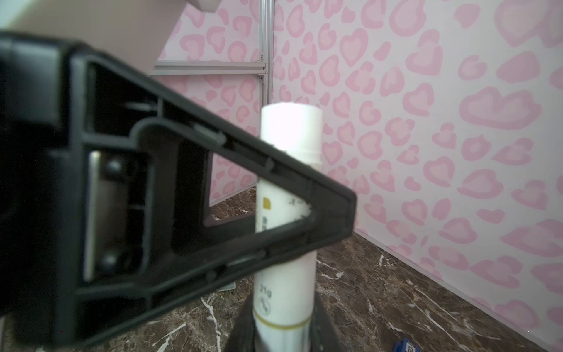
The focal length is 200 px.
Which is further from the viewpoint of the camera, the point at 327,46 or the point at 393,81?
the point at 327,46

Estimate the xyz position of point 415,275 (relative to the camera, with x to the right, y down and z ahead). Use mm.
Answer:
(333, 228, 485)

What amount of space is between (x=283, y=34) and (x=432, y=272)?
0.762 metres

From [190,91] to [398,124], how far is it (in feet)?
1.839

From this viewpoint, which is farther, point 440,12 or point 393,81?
point 393,81

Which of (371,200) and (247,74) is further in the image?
(247,74)

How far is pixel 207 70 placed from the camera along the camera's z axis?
547mm

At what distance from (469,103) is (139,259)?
0.539 m

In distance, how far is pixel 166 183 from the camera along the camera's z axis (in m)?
0.059

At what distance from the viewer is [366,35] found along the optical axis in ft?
1.539

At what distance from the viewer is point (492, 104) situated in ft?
1.175

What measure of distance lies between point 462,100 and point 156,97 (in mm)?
525

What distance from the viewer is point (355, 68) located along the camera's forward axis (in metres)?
0.505

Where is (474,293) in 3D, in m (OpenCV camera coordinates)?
(0.450, 0.253, 0.456)

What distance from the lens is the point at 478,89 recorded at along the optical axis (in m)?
0.366

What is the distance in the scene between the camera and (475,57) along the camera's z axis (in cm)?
35.7

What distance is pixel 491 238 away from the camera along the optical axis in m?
0.408

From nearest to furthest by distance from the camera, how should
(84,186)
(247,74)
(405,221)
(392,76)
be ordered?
(84,186), (392,76), (405,221), (247,74)

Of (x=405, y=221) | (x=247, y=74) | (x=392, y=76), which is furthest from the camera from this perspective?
(x=247, y=74)

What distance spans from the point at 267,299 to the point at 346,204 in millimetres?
42

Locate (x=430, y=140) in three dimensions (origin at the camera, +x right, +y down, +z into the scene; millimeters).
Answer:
(333, -76, 436)

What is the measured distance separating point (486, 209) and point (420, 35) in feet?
1.173

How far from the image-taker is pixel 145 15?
3.00 inches
